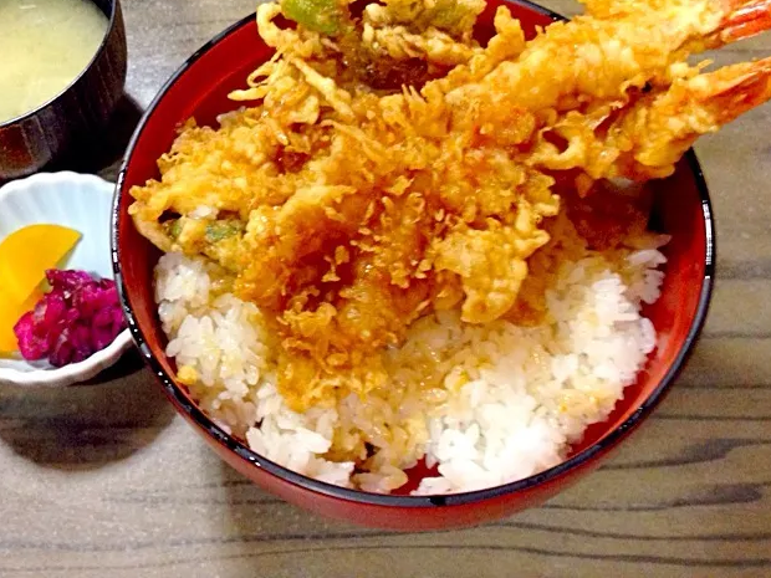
How far off is the tempura rice bowl at [425, 484] from whoever took this picture? Use inches. Answer in JSON.

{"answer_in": 13.9}

